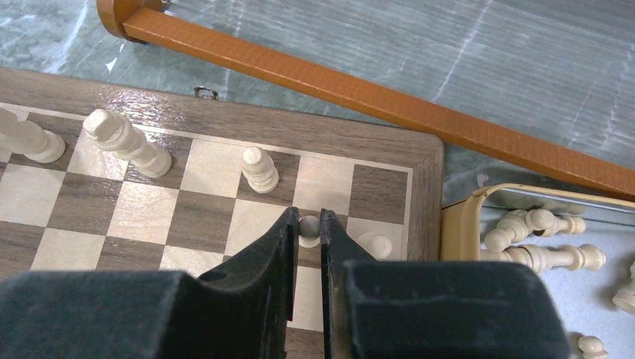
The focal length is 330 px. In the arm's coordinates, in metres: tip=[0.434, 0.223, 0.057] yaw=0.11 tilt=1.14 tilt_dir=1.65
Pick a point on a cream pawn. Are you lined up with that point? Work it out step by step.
Cream pawn: pixel (308, 227)
Where the gripper would land, going straight down: (311, 218)
Gap right in the picture ≈ 0.000 m
Gap up in the picture ≈ -0.004 m
Picture right, in the arm's axes = (cos(yaw), sin(yaw)) = (cos(0.11), sin(0.11)) = (0.994, 0.110)
Picture up, in the arm's axes = (-sin(yaw), cos(yaw)) = (-0.110, 0.994)
Move = gap right × picture right + gap up × picture up = 0.000 × (0.994, 0.110) + (-0.004) × (-0.110, 0.994) = (0.000, -0.004) m
Goal = tip + move = (0.434, 0.223) + (0.000, -0.004) = (0.434, 0.219) m
Distance to move = √(0.000² + (-0.004)²) = 0.004 m
Lined up (within 0.02 m)? 0.004 < 0.02, so yes
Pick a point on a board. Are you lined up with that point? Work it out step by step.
Board: pixel (143, 217)
Where the gripper would land, going straight down: (311, 218)
Gap right in the picture ≈ -0.087 m
Gap up in the picture ≈ 0.004 m
Picture right, in the arm's axes = (cos(yaw), sin(yaw)) = (cos(0.11), sin(0.11)) = (0.994, 0.110)
Picture up, in the arm's axes = (-sin(yaw), cos(yaw)) = (-0.110, 0.994)
Move = gap right × picture right + gap up × picture up = -0.087 × (0.994, 0.110) + 0.004 × (-0.110, 0.994) = (-0.087, -0.006) m
Goal = tip + move = (0.434, 0.223) + (-0.087, -0.006) = (0.347, 0.217) m
Distance to move = √((-0.087)² + (-0.006)²) = 0.087 m
Lined up (within 0.02 m)? 0.087 ≥ 0.02, so no
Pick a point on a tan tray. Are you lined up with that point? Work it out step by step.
Tan tray: pixel (458, 217)
Where the gripper would land, going straight down: (311, 218)
Gap right in the picture ≈ 0.076 m
Gap up in the picture ≈ 0.004 m
Picture right, in the arm's axes = (cos(yaw), sin(yaw)) = (cos(0.11), sin(0.11)) = (0.994, 0.110)
Picture up, in the arm's axes = (-sin(yaw), cos(yaw)) = (-0.110, 0.994)
Move = gap right × picture right + gap up × picture up = 0.076 × (0.994, 0.110) + 0.004 × (-0.110, 0.994) = (0.075, 0.012) m
Goal = tip + move = (0.434, 0.223) + (0.075, 0.012) = (0.509, 0.235) m
Distance to move = √(0.075² + 0.012²) = 0.076 m
Lined up (within 0.02 m)? 0.076 ≥ 0.02, so no
